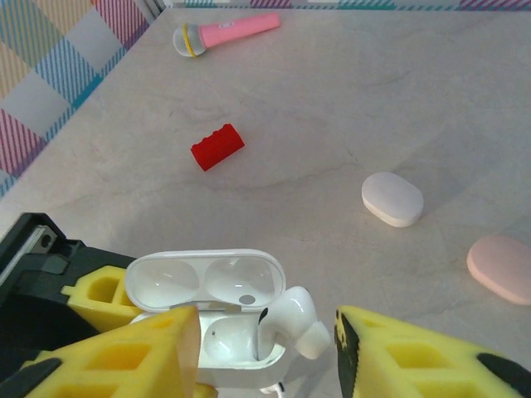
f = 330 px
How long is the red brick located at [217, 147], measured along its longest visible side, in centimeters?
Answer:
6.3
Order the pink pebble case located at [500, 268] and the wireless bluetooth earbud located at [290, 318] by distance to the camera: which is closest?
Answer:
wireless bluetooth earbud
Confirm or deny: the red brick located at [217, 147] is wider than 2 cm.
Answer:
yep
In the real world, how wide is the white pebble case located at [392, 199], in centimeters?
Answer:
5.9
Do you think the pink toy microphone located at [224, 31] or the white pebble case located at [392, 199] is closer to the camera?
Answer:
white pebble case
